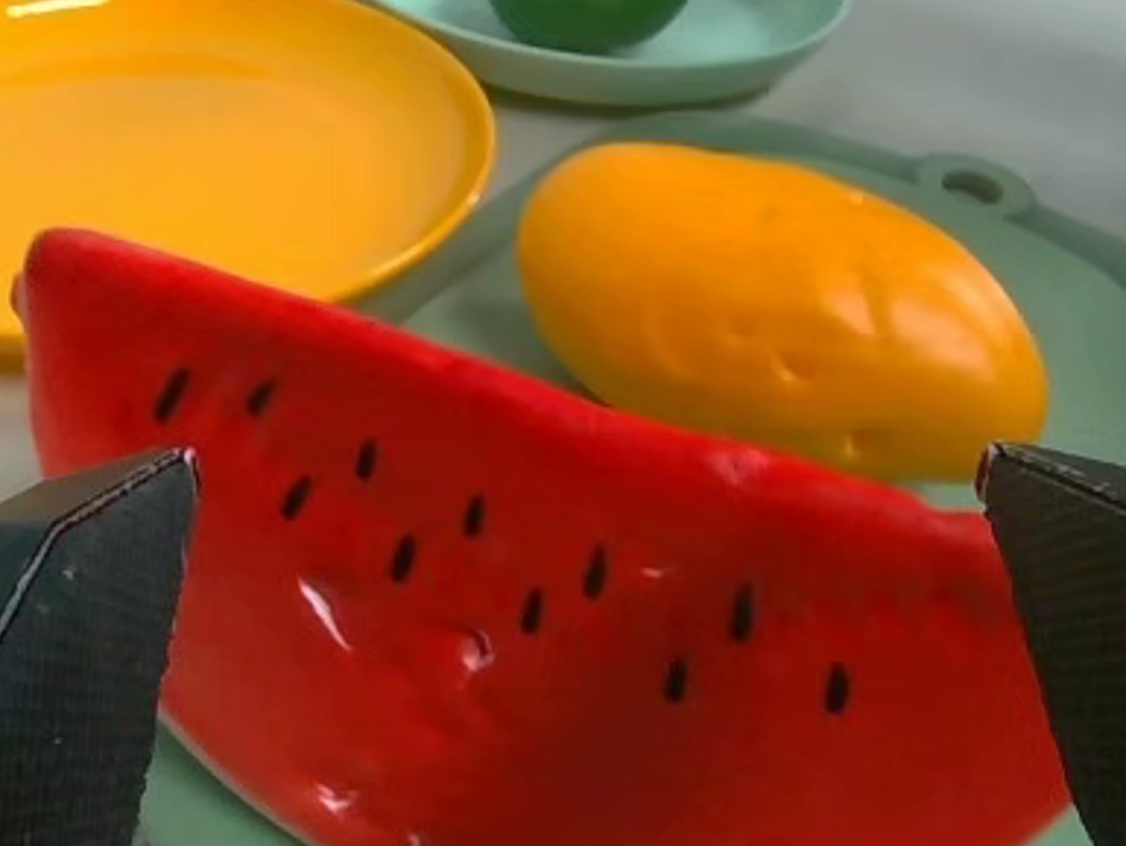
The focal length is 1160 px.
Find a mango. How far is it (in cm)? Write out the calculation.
Position in the image: (753, 300)
Edge pixels: (520, 236), (1045, 379)
Size in pixels = sqrt((1045 - 520)**2 + (379 - 236)**2) = 544 px
Actual size ~ 10.8 cm
Distance = focal length * actual size / size in pixels = 1160 * 10.8 / 544 = 23.0 cm
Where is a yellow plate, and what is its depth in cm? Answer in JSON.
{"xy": [276, 133], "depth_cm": 34.2}
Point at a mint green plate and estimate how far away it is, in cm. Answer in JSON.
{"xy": [764, 7], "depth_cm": 43.3}
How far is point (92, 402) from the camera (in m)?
0.153
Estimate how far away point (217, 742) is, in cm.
16.0
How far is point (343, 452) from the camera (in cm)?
14.2
